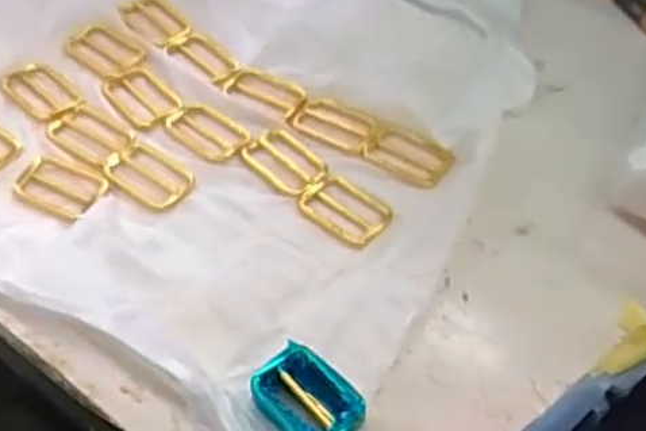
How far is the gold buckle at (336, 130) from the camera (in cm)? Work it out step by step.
Endpoints: (298, 109), (370, 141)
Real size ≈ 4.3 cm
Apparent size = √((370 - 298)² + (141 - 109)²) = 79 px
Focal length ≈ 860 px
Distance = focal length · real size / apparent size = 860 · 4.3 / 79 = 46.8 cm
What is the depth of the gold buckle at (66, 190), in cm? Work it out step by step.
Endpoints: (22, 171), (96, 202)
Real size ≈ 4.1 cm
Apparent size = √((96 - 22)² + (202 - 171)²) = 80 px
Distance = focal length · real size / apparent size = 860 · 4.1 / 80 = 44.1 cm
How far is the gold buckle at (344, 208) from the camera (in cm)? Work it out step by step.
Endpoints: (309, 185), (379, 234)
Real size ≈ 4.3 cm
Apparent size = √((379 - 309)² + (234 - 185)²) = 85 px
Distance = focal length · real size / apparent size = 860 · 4.3 / 85 = 43.5 cm
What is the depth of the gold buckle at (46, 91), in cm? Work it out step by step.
Endpoints: (14, 69), (67, 113)
Real size ≈ 3.9 cm
Apparent size = √((67 - 14)² + (113 - 69)²) = 69 px
Distance = focal length · real size / apparent size = 860 · 3.9 / 69 = 48.6 cm
